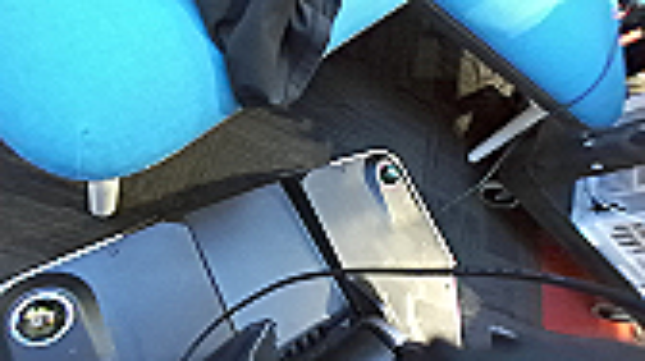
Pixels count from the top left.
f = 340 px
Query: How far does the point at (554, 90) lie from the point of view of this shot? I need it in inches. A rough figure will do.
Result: Estimated at 31 in.
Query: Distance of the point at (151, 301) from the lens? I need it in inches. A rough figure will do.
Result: Its depth is about 16 in.
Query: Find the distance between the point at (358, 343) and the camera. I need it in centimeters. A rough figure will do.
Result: That's 44 cm.
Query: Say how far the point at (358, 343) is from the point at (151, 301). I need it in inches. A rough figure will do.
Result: Somewhere around 10 in.
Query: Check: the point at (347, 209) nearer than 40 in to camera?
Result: Yes
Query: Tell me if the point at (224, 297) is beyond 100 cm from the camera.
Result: No
